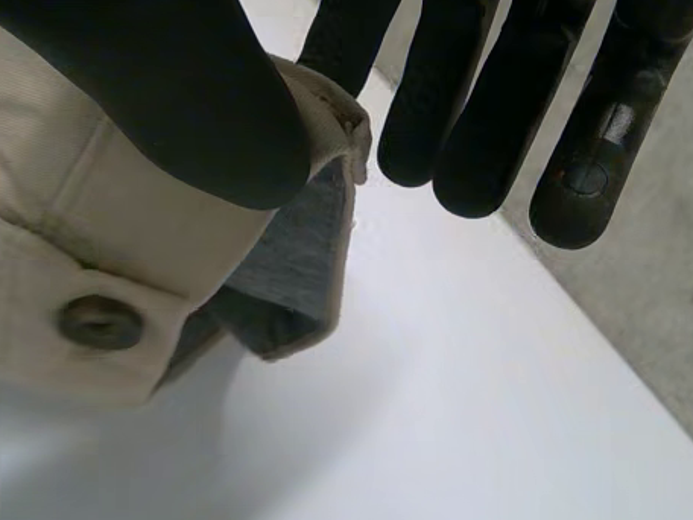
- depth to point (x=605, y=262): 665 millimetres
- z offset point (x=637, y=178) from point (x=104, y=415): 360 millimetres
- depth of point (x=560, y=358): 572 millimetres
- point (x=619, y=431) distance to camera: 557 millimetres
